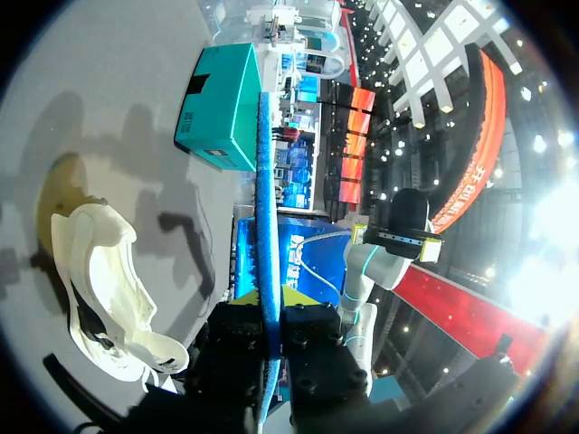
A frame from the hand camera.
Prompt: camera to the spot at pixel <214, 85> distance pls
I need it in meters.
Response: 0.346 meters

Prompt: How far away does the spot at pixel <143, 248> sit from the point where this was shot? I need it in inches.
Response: 11.7 inches

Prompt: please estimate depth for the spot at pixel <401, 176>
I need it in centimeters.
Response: 522.3 centimeters

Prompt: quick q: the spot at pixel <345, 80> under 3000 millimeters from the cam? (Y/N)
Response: N

